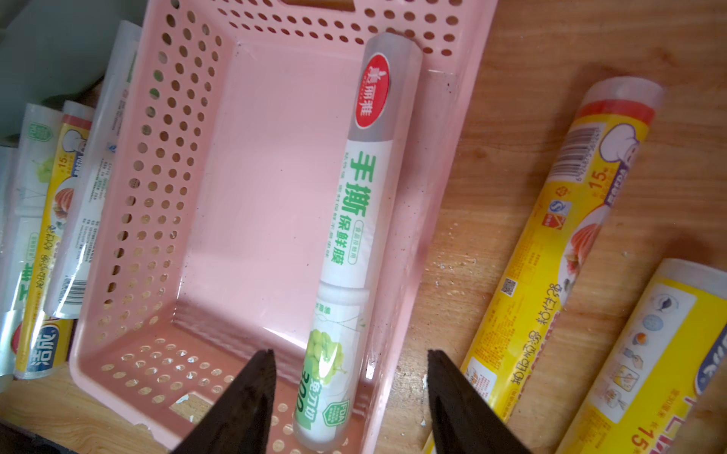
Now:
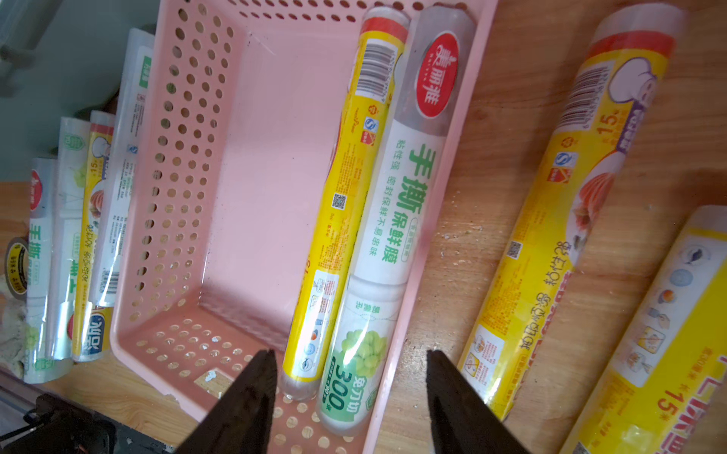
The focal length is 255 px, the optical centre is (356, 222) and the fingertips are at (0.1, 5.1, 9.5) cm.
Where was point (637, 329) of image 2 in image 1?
[613, 366]
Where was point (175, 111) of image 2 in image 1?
[161, 115]
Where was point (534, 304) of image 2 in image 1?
[526, 341]
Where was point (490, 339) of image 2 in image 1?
[483, 372]
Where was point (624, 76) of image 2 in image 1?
[613, 139]
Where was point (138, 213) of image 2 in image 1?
[112, 219]
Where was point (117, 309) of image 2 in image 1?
[81, 327]
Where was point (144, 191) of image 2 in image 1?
[120, 195]
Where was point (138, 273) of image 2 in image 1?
[109, 286]
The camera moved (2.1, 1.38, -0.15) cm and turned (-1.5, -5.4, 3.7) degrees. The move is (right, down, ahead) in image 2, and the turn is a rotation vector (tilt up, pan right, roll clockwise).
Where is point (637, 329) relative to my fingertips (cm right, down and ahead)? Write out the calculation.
In image 1: (613, 366)
Lens distortion: small
Corrected for the turn = (613, 366) rotated by (1.5, 5.4, -3.7) degrees = (672, 353)
Shift in x = 672 - 637 = 35 px
Pixels from centre = 672 - 356 = 316 px
Depth = (focal length · move right - pixels from centre · move ahead) / shift = (255 · 2.1 - 316 · (-0.15)) / 35 = (535.5 - (-47.4)) / 35 = 582.9 / 35 = 16.7 cm
Right of the camera ≈ 18.5 cm
Down from the camera ≈ 6.6 cm
Offset = (right, down, depth) - fingertips = (18.5, 6.6, 16.7) - (0.1, 5.1, 9.5) = (18.4, 1.5, 7.2) cm
Between the fingers? no
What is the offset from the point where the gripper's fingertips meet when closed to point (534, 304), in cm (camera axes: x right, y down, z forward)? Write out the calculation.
In image 1: (526, 341)
Lens distortion: small
Corrected for the turn = (526, 341) rotated by (1.5, 5.4, -3.7) degrees = (569, 329)
Shift in x = 569 - 534 = 35 px
Pixels from centre = 569 - 356 = 213 px
Depth = (focal length · move right - pixels from centre · move ahead) / shift = (255 · 2.1 - 213 · (-0.15)) / 35 = (535.5 - (-31.95)) / 35 = 567.45 / 35 = 16.2 cm
Right of the camera ≈ 11.4 cm
Down from the camera ≈ 4.9 cm
Offset = (right, down, depth) - fingertips = (11.4, 4.9, 16.2) - (0.1, 5.1, 9.5) = (11.3, -0.2, 6.7) cm
Between the fingers? no
